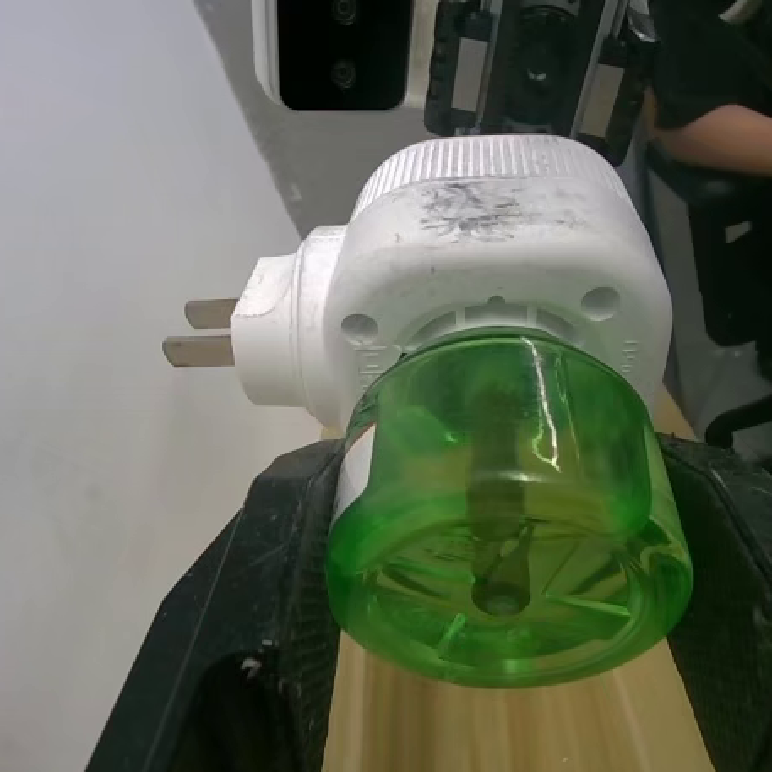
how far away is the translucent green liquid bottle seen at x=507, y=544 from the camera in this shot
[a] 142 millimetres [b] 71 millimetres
[b] 71 millimetres

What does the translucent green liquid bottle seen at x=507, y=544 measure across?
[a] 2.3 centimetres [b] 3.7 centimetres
[b] 3.7 centimetres

